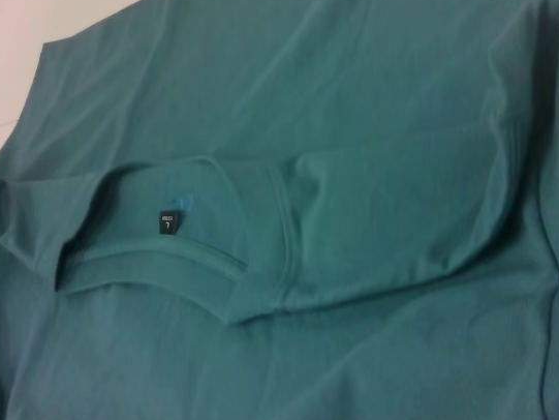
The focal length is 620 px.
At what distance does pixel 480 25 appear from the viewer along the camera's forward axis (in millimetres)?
318

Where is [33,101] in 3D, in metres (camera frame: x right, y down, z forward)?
(-0.226, -0.099, 0.590)

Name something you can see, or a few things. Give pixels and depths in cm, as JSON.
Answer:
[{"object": "label", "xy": [167, 221], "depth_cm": 37.4}, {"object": "shirt", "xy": [372, 123], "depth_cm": 32.6}]

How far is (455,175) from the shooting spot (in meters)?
0.272

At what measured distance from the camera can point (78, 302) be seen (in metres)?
0.396

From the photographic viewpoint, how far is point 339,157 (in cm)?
31.8

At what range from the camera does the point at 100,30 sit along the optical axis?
58.1cm

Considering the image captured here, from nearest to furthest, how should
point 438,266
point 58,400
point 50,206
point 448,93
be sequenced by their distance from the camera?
point 438,266
point 448,93
point 58,400
point 50,206

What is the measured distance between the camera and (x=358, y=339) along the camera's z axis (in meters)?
0.265

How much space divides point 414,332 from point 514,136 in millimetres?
86

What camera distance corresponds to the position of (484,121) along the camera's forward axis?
0.913ft

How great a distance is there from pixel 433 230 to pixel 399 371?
61 millimetres

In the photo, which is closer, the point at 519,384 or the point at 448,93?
the point at 519,384

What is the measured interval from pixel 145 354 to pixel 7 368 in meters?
0.122

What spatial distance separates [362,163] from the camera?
0.307 m

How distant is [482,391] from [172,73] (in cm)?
33.4

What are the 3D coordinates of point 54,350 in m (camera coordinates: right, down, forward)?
(-0.138, 0.086, 0.389)

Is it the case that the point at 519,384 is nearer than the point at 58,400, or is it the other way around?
the point at 519,384
